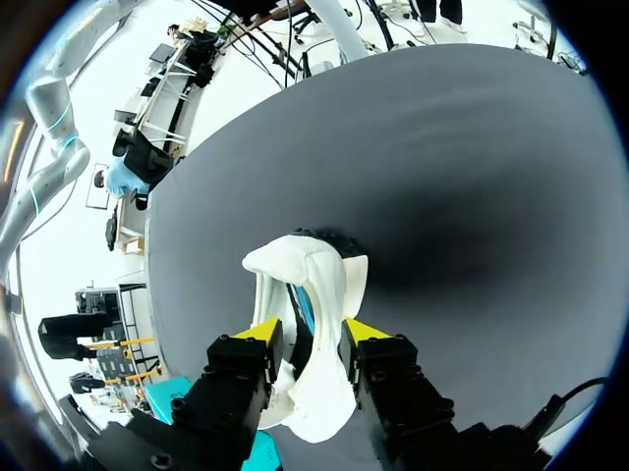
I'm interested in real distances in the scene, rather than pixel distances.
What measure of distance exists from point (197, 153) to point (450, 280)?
583 mm

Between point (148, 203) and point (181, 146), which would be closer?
point (148, 203)

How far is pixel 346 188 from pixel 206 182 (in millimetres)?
323

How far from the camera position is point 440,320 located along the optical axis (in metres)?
0.18

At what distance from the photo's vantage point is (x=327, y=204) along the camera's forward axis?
24.9 centimetres

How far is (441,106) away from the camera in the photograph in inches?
6.99

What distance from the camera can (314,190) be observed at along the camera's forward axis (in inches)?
10.22

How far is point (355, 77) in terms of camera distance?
9.35 inches

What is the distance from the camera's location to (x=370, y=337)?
94 mm

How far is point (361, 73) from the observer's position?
0.762 ft

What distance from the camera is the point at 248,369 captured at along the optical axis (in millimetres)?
66

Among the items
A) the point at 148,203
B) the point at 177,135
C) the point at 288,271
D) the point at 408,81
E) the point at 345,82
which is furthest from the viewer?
the point at 177,135

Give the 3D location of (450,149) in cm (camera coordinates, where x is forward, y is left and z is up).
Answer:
(17.6, -15.2, 10.1)

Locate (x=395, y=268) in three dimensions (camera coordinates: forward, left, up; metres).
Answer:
(0.205, -0.087, -0.029)

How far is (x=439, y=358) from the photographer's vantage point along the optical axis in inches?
6.66

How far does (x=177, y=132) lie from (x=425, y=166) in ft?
12.03

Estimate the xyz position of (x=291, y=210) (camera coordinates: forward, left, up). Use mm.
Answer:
(276, 29, 41)

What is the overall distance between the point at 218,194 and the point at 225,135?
0.14 m

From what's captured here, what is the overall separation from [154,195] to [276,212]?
66.4 centimetres

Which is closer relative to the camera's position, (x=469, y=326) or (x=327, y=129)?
(x=469, y=326)

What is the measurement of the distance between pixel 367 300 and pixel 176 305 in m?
0.51

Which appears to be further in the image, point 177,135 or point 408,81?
point 177,135

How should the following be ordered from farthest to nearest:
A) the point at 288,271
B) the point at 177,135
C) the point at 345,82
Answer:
the point at 177,135, the point at 345,82, the point at 288,271
